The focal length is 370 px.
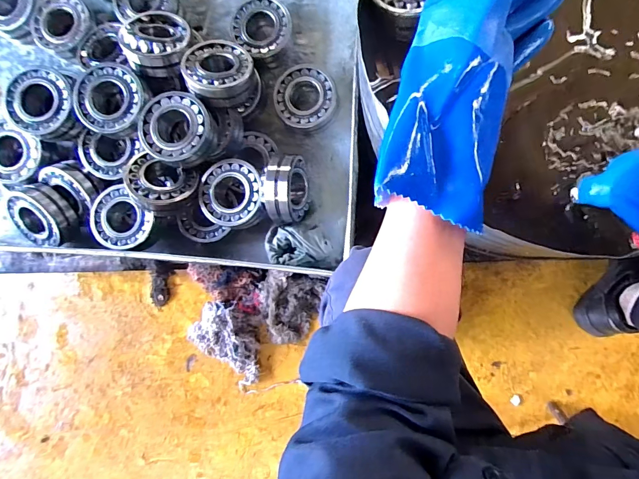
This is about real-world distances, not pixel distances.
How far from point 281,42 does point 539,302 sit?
2.382 feet

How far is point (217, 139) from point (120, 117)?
0.15m

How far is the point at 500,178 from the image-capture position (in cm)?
47.2

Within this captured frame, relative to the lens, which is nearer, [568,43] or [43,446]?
[568,43]

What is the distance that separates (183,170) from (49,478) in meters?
0.92

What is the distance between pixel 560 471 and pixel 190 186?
593 mm

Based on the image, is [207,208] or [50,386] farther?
[50,386]

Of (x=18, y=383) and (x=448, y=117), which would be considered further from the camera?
(x=18, y=383)

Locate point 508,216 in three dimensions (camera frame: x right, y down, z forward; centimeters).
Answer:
(25.2, -3.1, 47.2)

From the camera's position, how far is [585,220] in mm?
462

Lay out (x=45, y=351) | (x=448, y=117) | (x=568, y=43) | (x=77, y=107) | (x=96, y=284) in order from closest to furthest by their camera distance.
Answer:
(x=448, y=117) → (x=568, y=43) → (x=77, y=107) → (x=96, y=284) → (x=45, y=351)

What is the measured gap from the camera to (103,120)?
59.3 centimetres

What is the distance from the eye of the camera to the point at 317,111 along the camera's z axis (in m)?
0.65

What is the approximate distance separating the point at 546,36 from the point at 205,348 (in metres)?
0.79

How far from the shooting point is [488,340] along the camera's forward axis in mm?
767

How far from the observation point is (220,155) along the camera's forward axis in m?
0.65

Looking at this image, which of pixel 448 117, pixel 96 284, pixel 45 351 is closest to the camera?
pixel 448 117

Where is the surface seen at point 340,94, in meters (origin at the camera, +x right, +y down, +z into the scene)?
(0.041, -0.272, 0.685)

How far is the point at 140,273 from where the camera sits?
2.796 ft

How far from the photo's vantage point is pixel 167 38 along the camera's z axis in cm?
60.4

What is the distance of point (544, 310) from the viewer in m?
0.75

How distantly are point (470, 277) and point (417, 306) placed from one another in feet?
1.89

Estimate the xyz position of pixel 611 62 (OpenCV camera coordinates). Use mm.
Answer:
(378, -229, 452)
